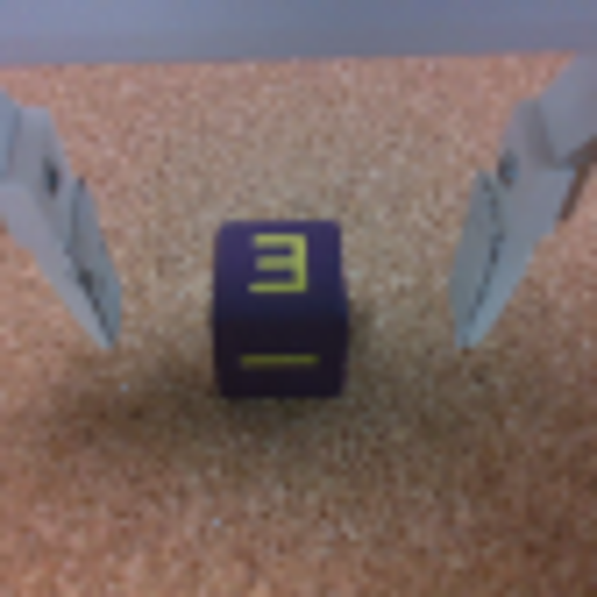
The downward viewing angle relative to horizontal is 47 degrees.
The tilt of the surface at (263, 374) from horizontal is 90 degrees.
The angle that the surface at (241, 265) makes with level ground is 2 degrees.
